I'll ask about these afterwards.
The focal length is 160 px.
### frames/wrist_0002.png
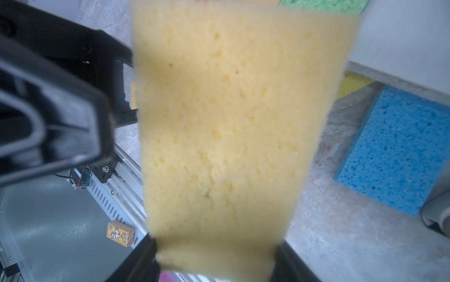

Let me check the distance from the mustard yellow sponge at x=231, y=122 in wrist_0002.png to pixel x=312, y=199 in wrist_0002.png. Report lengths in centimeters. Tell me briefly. Best guess: 22.4 cm.
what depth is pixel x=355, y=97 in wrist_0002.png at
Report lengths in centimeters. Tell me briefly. About 20.8 cm from the camera.
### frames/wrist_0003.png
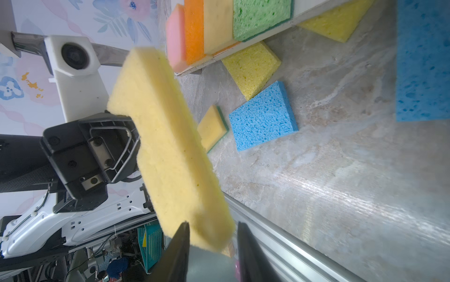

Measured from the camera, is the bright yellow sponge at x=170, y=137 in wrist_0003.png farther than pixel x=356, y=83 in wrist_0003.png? nope
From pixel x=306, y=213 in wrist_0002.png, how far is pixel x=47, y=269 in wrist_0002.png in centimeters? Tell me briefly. Just about 65.8 cm.
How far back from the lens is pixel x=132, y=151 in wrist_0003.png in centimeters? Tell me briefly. About 13.4 cm.
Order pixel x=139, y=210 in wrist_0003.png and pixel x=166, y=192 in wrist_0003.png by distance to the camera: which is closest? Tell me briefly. Pixel x=166, y=192 in wrist_0003.png is nearer.
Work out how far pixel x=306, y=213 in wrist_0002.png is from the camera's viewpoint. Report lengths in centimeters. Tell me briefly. Estimated at 22.1 cm.
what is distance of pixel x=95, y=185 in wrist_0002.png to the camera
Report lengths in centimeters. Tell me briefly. It's 37.4 cm away.
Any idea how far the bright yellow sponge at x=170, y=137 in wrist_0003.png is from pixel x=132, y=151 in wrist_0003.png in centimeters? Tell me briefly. Close to 6.1 cm.
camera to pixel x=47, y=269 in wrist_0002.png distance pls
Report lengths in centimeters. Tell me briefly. Close to 42.3 cm.
